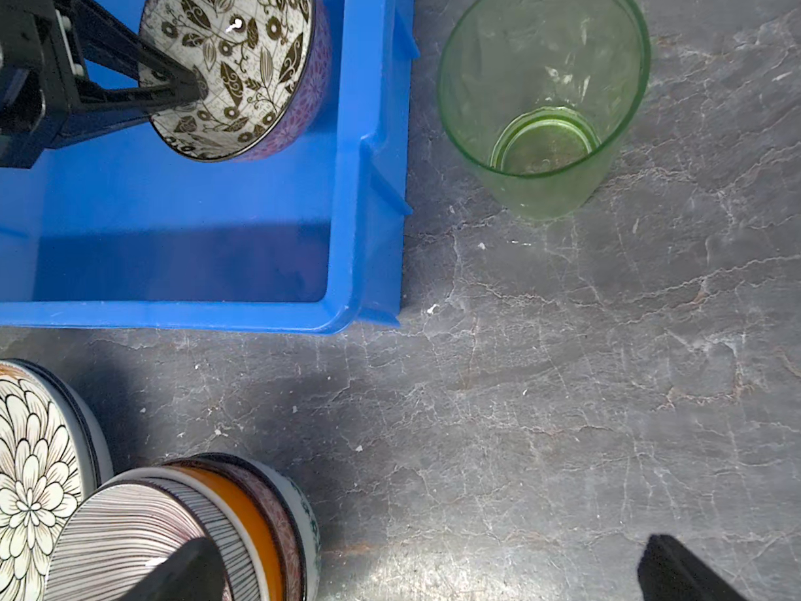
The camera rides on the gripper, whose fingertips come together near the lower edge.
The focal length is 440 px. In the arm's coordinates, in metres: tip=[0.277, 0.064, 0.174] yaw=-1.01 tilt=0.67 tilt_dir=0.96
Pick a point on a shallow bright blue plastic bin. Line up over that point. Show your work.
Shallow bright blue plastic bin: at (121, 235)
Going straight down, the gripper lands at: (511, 456)
Error right in the picture ≈ -0.302 m
Error up in the picture ≈ 0.149 m
Picture right, in the arm's axes = (cos(yaw), sin(yaw)) = (cos(-1.01), sin(-1.01)) = (0.532, -0.847)
Picture up, in the arm's axes = (-sin(yaw), cos(yaw)) = (0.847, 0.532)
Move = error right × picture right + error up × picture up = -0.302 × (0.532, -0.847) + 0.149 × (0.847, 0.532) = (-0.034, 0.335) m
New position = tip + move = (0.277, 0.064) + (-0.034, 0.335) = (0.243, 0.399) m
Distance to move = √((-0.034)² + 0.335²) = 0.337 m
Already lined up (within 0.02 m)? 0.337 ≥ 0.02, so no
